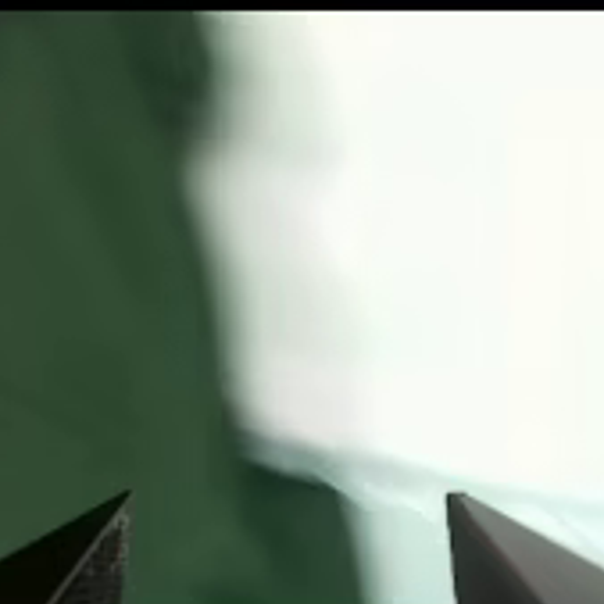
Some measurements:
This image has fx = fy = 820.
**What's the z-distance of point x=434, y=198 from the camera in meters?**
0.308 metres.

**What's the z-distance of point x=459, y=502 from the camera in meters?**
0.187 metres.

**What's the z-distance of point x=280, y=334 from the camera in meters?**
0.351 metres.

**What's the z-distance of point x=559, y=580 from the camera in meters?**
0.141 metres.

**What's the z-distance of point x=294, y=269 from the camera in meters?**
0.339 metres.

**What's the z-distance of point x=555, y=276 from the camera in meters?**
0.299 metres.

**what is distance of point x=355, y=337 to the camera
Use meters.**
0.337 metres.

